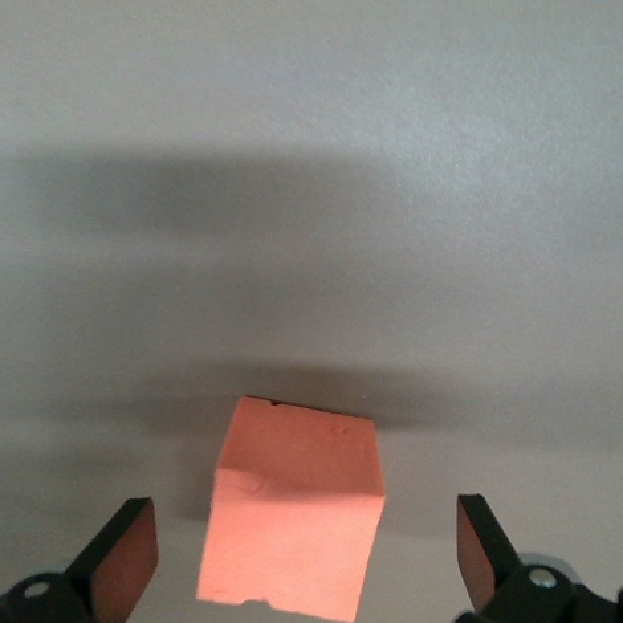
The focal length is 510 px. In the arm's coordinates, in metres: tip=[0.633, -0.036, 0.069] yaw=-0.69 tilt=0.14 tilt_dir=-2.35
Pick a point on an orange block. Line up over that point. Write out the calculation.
Orange block: pixel (296, 525)
Spot straight below the gripper: (316, 426)
Gap right in the image ≈ -0.006 m
Gap up in the image ≈ -0.022 m
Image right, in the arm's axes = (cos(yaw), sin(yaw)) = (cos(-0.69), sin(-0.69)) = (0.771, -0.637)
Image up, in the arm's axes = (-sin(yaw), cos(yaw)) = (0.637, 0.771)
Move = gap right × image right + gap up × image up = -0.006 × (0.771, -0.637) + (-0.022) × (0.637, 0.771) = (-0.019, -0.013) m
New position = tip + move = (0.633, -0.036) + (-0.019, -0.013) = (0.614, -0.049) m
Length of the move = √((-0.019)² + (-0.013)²) = 0.023 m
Lined up before the move (within 0.02 m)? 0.023 ≥ 0.02, so no
